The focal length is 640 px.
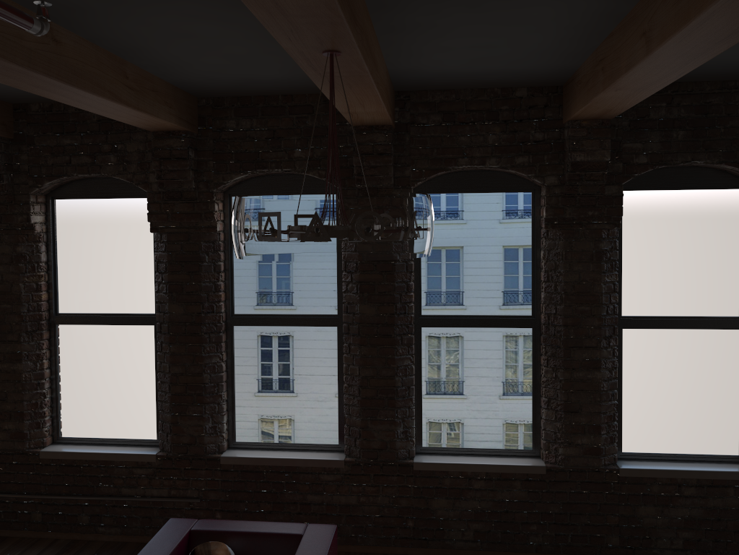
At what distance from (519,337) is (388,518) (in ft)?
5.44

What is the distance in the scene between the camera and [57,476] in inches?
198

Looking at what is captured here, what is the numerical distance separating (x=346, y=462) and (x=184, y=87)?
9.64 ft

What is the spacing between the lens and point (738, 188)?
15.0 ft

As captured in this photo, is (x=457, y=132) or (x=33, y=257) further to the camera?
(x=33, y=257)

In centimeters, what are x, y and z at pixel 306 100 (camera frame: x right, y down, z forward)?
(-46, -107, 466)

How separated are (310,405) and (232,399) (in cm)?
62

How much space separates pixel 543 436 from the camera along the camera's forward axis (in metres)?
4.69

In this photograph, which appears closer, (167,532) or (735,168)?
(167,532)

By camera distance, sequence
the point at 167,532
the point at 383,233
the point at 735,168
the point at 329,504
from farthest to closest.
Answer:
the point at 329,504 → the point at 735,168 → the point at 167,532 → the point at 383,233

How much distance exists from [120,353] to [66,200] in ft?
4.26

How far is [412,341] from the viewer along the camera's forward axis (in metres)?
4.75

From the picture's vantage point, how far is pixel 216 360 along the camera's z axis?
16.1 ft

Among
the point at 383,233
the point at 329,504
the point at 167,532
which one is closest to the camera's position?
the point at 383,233

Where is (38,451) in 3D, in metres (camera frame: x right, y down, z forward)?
(-2.61, 1.60, 5.04)

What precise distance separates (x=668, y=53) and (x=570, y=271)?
2.16 m

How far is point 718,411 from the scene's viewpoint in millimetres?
4634

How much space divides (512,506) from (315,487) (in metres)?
1.46

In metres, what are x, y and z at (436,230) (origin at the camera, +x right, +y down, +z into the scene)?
(0.51, -0.13, 4.83)

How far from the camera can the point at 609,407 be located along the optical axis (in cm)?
459

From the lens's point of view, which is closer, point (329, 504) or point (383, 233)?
point (383, 233)

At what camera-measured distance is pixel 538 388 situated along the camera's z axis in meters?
4.75

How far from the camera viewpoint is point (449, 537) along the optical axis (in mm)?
4704
